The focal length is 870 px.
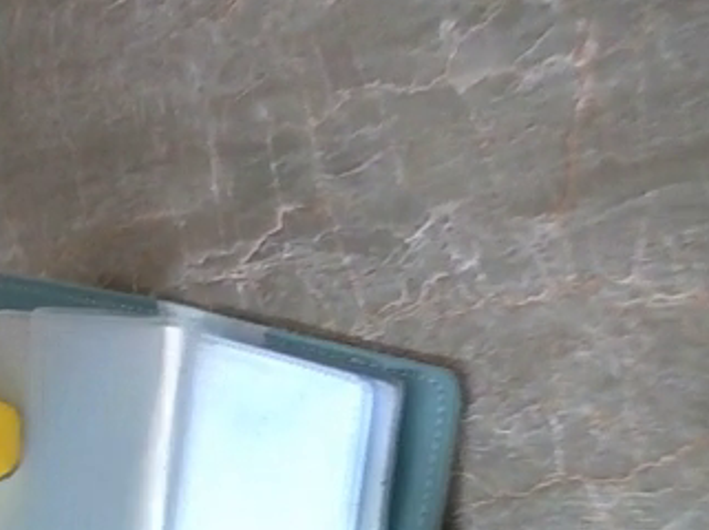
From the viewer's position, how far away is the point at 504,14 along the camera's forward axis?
7.53 inches

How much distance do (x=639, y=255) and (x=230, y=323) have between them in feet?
0.363

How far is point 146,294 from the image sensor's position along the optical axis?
0.845 feet

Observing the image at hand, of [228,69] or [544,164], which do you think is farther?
[228,69]

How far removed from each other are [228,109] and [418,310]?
0.081 metres

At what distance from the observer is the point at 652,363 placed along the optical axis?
0.560 feet

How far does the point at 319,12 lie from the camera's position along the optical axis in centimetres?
22.2

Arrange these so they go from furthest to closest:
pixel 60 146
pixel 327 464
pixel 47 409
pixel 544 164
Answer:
pixel 60 146
pixel 47 409
pixel 327 464
pixel 544 164

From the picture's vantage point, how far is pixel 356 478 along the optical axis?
7.88 inches

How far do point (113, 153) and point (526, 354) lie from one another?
0.146 m

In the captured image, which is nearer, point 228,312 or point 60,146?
point 228,312

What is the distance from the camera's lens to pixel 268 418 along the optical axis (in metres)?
0.217

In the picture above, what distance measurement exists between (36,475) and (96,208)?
8.4 centimetres

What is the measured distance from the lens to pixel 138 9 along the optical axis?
26.1 centimetres

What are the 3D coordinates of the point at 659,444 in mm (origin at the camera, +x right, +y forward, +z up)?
(61, 170, -36)

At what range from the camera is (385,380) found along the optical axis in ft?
0.646

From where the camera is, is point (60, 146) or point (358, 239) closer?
point (358, 239)

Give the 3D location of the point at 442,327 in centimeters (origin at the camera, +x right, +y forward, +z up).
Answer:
(2.1, 20.0, -1.5)

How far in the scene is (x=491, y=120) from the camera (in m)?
0.193

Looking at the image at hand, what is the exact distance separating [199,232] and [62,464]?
72mm

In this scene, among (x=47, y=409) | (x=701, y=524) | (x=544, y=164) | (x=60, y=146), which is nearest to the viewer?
(x=701, y=524)

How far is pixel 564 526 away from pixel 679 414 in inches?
1.40

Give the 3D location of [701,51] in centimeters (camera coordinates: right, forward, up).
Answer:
(6.8, 16.6, 4.2)
